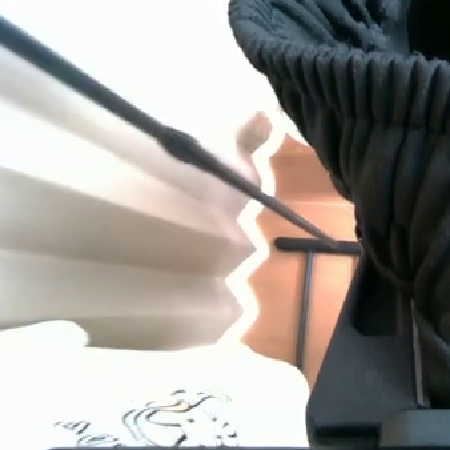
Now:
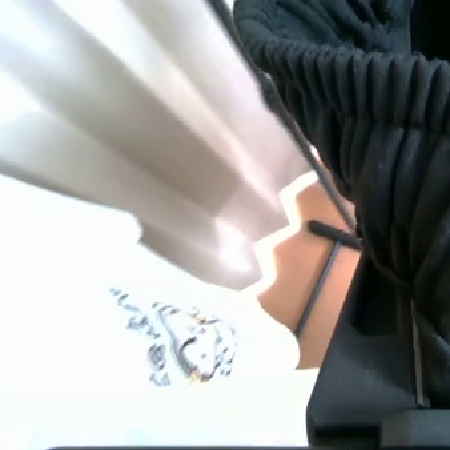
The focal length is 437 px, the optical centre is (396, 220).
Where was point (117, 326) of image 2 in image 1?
out of view
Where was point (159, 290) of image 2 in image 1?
[128, 392]
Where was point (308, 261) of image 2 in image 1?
[287, 280]
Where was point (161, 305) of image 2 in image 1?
[134, 413]
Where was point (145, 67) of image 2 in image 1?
[24, 149]
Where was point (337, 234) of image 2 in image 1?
[307, 244]
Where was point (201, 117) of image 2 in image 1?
[116, 179]
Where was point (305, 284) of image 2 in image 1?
[291, 304]
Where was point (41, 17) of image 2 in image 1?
out of view
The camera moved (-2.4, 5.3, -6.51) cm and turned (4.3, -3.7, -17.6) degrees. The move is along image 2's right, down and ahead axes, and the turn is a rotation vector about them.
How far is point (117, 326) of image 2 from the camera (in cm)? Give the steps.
In image 1: out of view, so can't triangulate
Estimated depth ≈ 46.4 cm
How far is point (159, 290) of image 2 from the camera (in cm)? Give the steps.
In image 1: (128, 392)
Lens distortion: small
Without the rotation = (128, 392) rotated by (-4.3, 3.7, 17.6) degrees = (116, 338)
Parallax in y = 338 − 290 = 48 px
Pixels from centre = 338 − 220 = 118 px
Depth = (focal length × move down − pixels from centre × move ahead) ÷ parallax = (437 × 5.3 − 118 × (-6.51)) ÷ 48 = (2316.1 − (-768.18)) ÷ 48 = 3084.28 ÷ 48 = 64.3 cm
